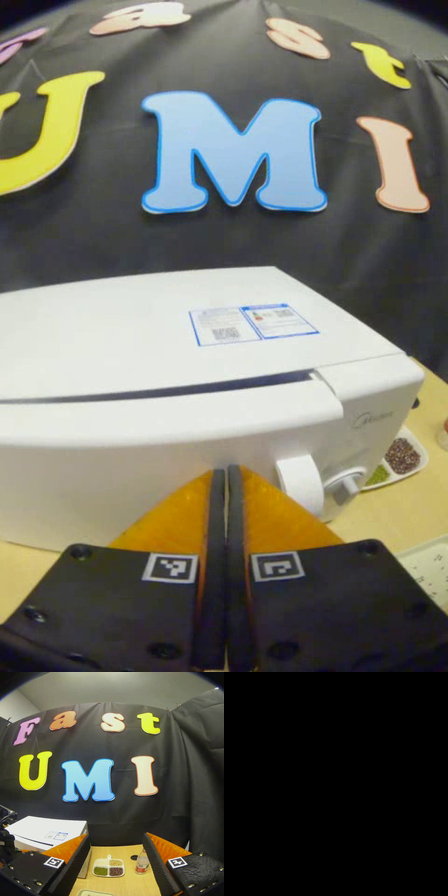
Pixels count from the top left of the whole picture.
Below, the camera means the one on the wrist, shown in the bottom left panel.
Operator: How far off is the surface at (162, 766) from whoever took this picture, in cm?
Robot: 69.9 centimetres
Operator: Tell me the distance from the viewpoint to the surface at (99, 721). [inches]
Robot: 26.8 inches
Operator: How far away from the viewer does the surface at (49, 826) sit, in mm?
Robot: 420 millimetres
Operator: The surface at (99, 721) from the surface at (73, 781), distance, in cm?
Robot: 53.6 centimetres
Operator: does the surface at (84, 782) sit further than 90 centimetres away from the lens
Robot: nope
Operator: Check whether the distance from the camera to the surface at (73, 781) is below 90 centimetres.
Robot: yep
